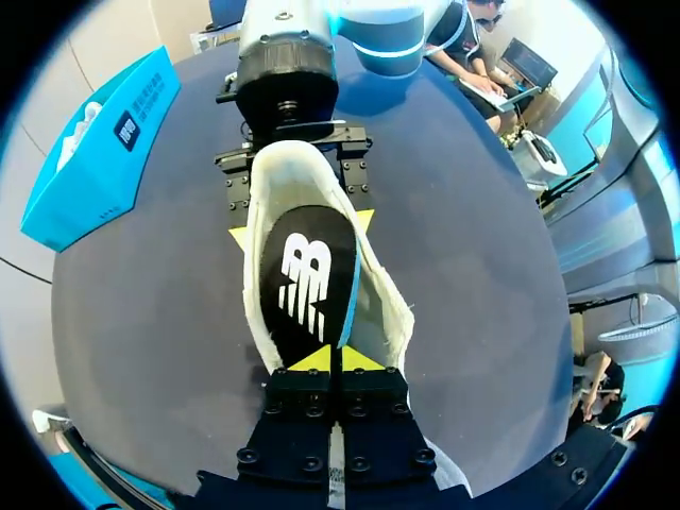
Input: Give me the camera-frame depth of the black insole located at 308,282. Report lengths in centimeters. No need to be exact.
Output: 12 cm
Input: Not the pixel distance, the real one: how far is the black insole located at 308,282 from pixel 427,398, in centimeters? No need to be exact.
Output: 18 cm
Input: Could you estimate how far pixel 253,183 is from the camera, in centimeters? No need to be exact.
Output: 12 cm
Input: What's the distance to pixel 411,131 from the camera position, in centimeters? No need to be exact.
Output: 28 cm
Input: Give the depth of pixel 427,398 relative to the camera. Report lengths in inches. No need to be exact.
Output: 7 in
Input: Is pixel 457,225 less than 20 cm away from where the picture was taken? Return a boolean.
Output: false
